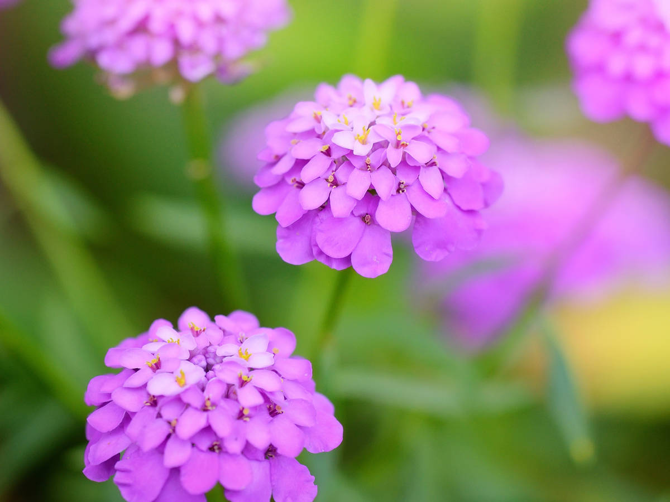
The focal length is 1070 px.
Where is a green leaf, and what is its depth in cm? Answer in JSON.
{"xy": [566, 400], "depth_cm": 21.0}
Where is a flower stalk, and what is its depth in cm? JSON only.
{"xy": [211, 202], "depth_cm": 22.7}
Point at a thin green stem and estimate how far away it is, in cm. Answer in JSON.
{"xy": [565, 254], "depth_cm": 24.4}
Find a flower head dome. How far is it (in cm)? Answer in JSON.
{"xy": [374, 176], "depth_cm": 17.2}
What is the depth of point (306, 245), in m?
0.17
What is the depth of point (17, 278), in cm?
29.7
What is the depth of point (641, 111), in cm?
20.4
